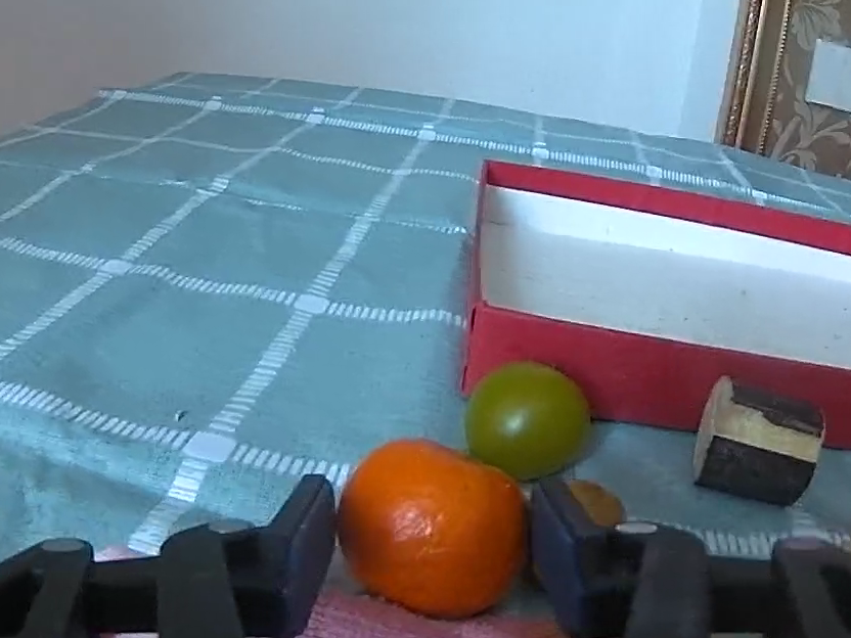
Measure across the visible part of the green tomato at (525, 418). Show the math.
Physical span ≈ 3.5 cm
Endpoints: (472, 391), (582, 448)
Span in the image = √((582 - 472)² + (448 - 391)²) = 124 px
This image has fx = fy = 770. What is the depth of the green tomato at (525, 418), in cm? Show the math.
Depth = focal length · physical span / span in the image = 770 · 3.5 / 124 = 21.7 cm
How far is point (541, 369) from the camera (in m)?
0.213
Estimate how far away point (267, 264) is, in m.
0.331
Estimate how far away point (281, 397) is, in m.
0.239
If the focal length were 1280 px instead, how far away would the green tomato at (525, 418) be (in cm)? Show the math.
Depth = focal length · physical span / span in the image = 1280 · 3.5 / 124 = 36.1 cm
